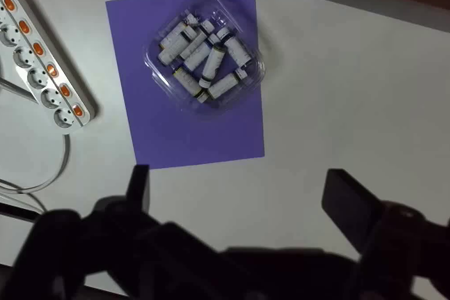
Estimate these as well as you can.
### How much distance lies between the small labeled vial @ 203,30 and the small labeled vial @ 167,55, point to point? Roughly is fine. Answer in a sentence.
The small labeled vial @ 203,30 and the small labeled vial @ 167,55 sit about 7 centimetres from each other.

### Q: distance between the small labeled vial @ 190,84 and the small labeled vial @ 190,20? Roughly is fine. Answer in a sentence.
The small labeled vial @ 190,84 and the small labeled vial @ 190,20 are 11 centimetres apart.

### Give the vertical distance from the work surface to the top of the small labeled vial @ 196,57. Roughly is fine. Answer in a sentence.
Measured up from the work surface, the highest point of the small labeled vial @ 196,57 is at 3 centimetres.

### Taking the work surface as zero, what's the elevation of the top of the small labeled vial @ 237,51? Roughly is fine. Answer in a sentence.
Measured up from the work surface, the highest point of the small labeled vial @ 237,51 is at 4 centimetres.

